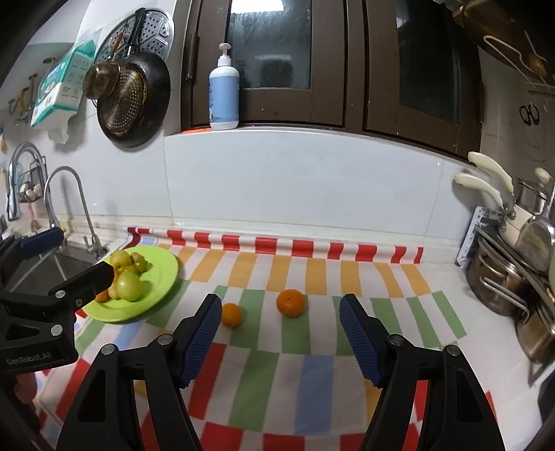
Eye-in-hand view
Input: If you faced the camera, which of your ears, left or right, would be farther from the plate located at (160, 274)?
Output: left
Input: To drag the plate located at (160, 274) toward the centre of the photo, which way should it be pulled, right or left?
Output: right
